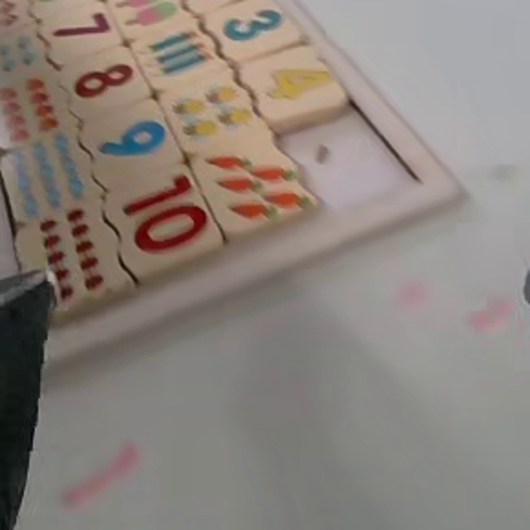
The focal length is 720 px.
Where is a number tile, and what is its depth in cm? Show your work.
Location: (298, 92)
Opposite edges: (256, 102), (334, 76)
Size in the image = √((334 − 256)² + (102 − 76)²) = 82 px
Real size ≈ 2.7 cm
Distance from the camera = focal length × real size ÷ size in the image = 720 × 2.7 ÷ 82 = 23.7 cm
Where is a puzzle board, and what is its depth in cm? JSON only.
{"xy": [176, 141], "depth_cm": 23.0}
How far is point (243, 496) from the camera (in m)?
0.158
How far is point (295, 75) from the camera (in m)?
0.240
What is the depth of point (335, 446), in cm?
16.2
